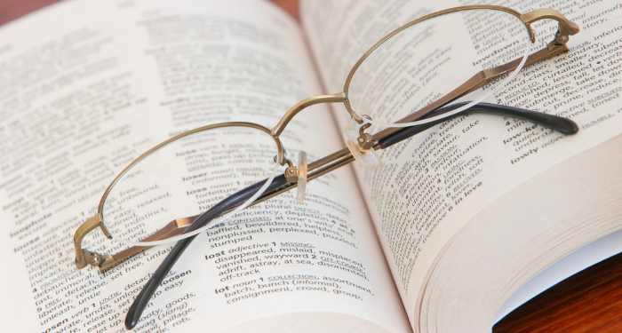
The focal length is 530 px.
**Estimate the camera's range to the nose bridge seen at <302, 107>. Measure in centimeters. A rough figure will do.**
13 centimetres

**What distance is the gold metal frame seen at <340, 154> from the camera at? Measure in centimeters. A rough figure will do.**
13 centimetres

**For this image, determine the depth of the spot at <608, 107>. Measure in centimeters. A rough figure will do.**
11 centimetres

